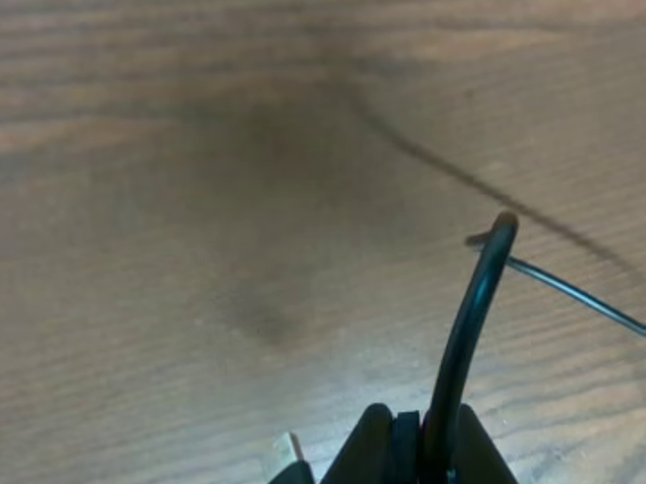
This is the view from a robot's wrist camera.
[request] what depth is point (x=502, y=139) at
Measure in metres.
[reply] Roughly 0.260 metres from the viewpoint.
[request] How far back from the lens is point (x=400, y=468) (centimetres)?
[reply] It's about 7.9 centimetres away.
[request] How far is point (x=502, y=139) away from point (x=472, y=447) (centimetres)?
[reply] ~20.9 centimetres
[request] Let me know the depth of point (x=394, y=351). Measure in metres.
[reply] About 0.248 metres from the camera.
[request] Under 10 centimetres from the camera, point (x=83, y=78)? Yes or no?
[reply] no
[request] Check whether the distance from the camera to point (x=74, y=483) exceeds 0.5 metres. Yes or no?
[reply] no
